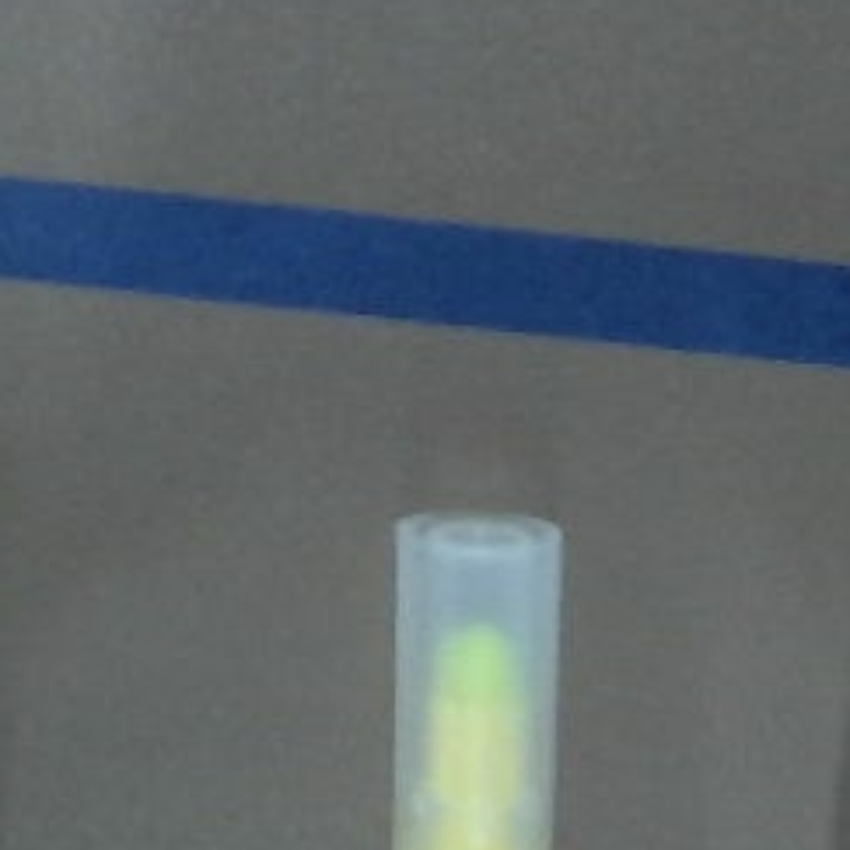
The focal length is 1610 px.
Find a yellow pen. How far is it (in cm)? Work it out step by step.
Position in the image: (480, 575)
Endpoints: (397, 836), (551, 839)
Span in pixels = √((551 − 397)² + (839 − 836)²) = 154 px
True span ≈ 1.5 cm
Distance = focal length × true span / span in pixels = 1610 × 1.5 / 154 = 15.7 cm
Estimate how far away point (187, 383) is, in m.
0.160
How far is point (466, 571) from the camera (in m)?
0.154
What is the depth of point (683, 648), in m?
0.163
